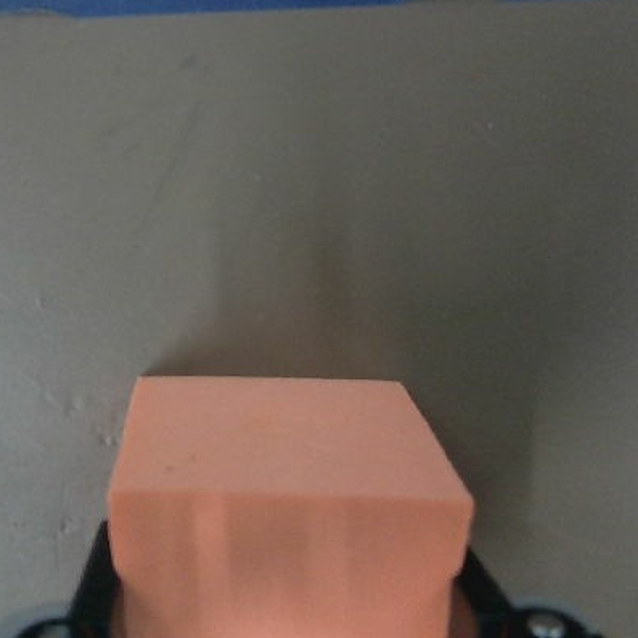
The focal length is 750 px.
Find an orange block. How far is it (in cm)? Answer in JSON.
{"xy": [290, 513], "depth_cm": 12.3}
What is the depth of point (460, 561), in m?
0.126
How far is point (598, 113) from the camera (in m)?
0.163
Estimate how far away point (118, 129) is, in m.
0.166
